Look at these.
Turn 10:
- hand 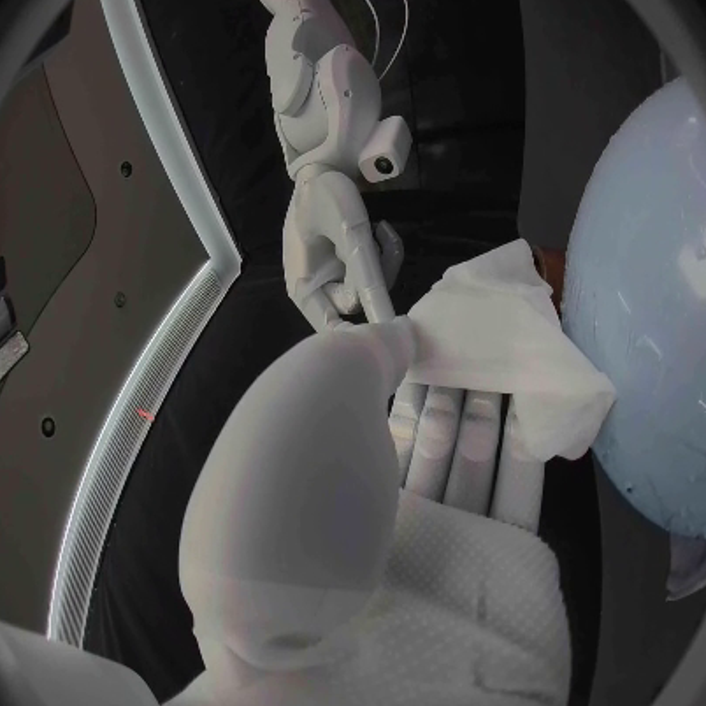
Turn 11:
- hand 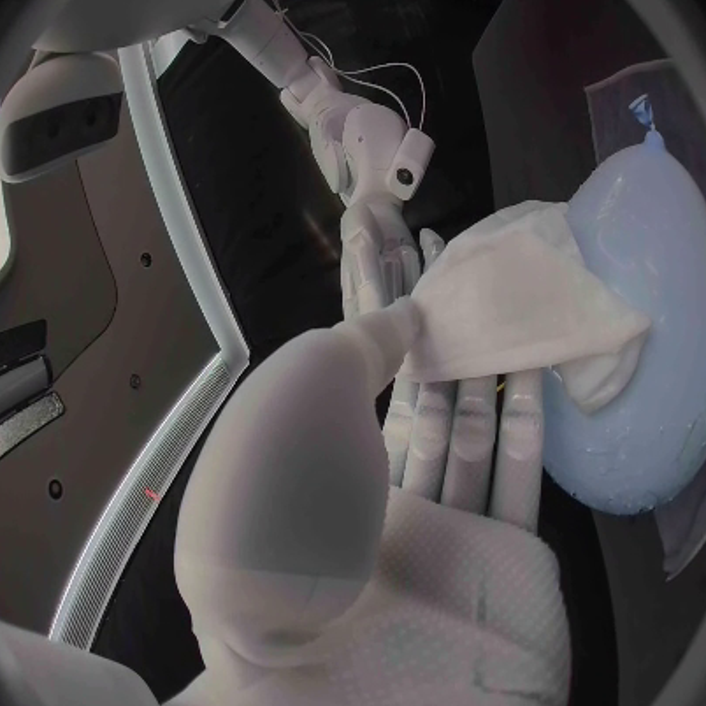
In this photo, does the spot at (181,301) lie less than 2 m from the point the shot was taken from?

yes

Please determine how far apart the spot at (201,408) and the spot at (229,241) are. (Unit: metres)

0.864

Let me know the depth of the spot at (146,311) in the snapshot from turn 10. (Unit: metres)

1.007

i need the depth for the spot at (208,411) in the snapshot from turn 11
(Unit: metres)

1.400

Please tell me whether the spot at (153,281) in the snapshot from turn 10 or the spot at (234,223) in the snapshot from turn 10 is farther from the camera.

spot at (234,223) in the snapshot from turn 10

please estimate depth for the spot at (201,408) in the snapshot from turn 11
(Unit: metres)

1.348

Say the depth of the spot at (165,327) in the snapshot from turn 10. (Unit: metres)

1.132

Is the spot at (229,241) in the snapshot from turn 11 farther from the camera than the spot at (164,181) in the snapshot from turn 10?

yes

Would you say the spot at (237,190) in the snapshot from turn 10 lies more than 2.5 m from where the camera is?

no

